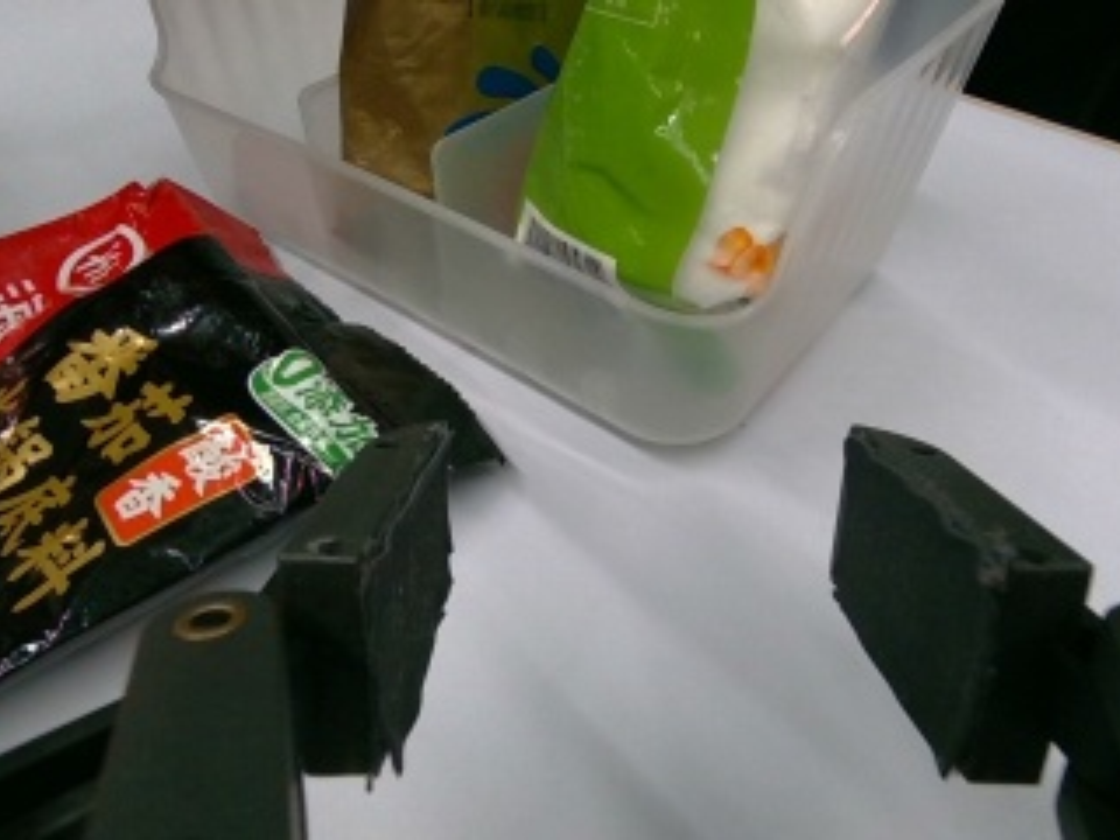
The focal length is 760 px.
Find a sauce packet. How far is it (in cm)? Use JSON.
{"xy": [701, 96], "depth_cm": 13.6}
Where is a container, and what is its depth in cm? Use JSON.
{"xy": [666, 372], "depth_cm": 17.1}
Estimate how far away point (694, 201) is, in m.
0.141
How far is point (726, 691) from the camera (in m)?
0.152
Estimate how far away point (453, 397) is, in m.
0.198
